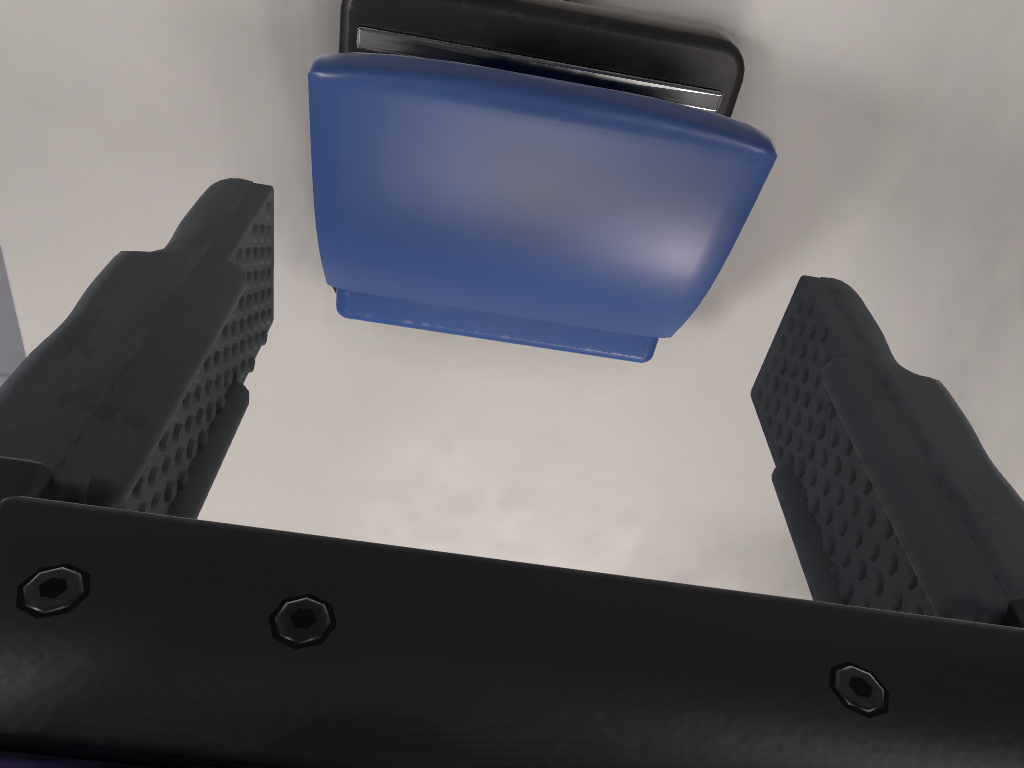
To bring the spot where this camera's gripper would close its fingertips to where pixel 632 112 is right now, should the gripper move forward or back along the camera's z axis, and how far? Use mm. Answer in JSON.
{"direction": "forward", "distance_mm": 28}

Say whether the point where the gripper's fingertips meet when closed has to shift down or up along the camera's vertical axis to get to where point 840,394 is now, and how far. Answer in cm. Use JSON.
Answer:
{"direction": "down", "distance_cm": 1.8}

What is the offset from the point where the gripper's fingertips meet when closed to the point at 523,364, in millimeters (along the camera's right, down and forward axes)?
(1, 9, 160)

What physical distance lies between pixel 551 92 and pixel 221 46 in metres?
0.122

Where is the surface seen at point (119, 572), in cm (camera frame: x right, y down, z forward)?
(-2.9, 1.4, 6.1)

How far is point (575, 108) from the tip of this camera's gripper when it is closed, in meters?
0.054

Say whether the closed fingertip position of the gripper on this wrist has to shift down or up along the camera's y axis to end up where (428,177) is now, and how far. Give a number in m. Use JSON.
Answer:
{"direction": "up", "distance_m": 0.033}

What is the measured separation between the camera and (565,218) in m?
0.204

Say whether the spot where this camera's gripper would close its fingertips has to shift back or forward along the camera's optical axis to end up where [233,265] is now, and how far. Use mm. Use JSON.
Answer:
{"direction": "back", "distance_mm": 35}

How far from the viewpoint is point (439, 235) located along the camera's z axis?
21.2 cm

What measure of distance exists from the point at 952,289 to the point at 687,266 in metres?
0.132

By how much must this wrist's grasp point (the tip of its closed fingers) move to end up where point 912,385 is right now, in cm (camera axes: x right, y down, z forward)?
(5.6, 1.6, -3.1)

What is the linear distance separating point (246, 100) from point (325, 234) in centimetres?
7.0

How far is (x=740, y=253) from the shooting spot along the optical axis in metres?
0.282

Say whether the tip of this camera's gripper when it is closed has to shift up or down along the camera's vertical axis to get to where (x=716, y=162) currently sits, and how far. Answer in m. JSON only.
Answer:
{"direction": "up", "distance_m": 0.035}

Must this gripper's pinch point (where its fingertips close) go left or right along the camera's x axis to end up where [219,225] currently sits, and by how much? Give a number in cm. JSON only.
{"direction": "left", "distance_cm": 4.8}

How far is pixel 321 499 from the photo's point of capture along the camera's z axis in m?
0.358

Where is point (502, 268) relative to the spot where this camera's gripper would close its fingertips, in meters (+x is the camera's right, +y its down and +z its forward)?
(-0.006, -0.015, 0.070)

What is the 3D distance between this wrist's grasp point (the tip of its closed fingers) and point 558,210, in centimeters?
5.7

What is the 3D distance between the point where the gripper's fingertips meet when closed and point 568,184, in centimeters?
5.4
